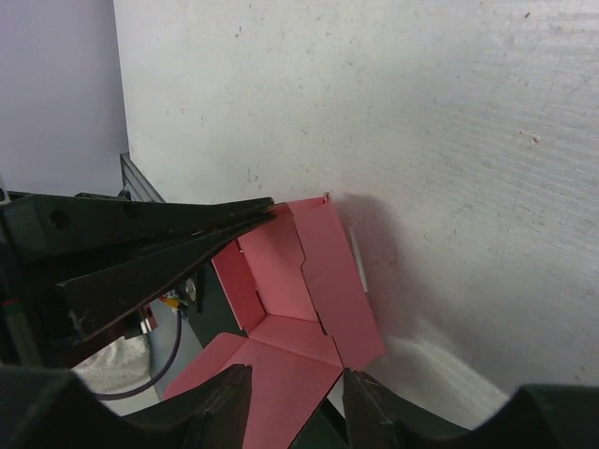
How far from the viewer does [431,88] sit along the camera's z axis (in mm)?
135

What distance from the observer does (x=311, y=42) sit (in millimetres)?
182

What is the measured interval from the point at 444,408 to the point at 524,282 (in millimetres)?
79

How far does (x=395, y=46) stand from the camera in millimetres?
143

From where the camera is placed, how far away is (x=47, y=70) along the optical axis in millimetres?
588

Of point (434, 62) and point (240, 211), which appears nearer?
point (434, 62)

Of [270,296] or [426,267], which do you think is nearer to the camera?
[426,267]

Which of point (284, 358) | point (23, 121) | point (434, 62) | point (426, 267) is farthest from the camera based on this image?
point (23, 121)

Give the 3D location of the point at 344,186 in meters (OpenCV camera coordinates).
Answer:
(0.024, -0.019, 0.187)

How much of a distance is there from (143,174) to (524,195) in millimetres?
548

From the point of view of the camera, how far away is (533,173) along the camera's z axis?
11.4 cm

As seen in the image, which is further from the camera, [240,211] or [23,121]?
[23,121]

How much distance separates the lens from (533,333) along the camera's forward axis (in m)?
0.126

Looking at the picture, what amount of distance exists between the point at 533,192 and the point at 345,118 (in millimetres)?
89

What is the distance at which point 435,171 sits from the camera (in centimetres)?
14.2

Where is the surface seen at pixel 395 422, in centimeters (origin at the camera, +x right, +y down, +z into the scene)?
(2.0, 4.0, 7.4)

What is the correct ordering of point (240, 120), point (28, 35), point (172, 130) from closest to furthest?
point (240, 120) → point (172, 130) → point (28, 35)

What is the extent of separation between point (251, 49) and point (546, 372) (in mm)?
221

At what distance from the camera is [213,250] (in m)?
0.181

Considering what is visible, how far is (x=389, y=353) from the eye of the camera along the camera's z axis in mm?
190

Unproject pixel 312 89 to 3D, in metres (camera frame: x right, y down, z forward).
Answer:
(0.008, -0.069, 0.190)

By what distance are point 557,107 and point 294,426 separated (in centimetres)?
16.1

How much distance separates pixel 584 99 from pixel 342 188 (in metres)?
0.107
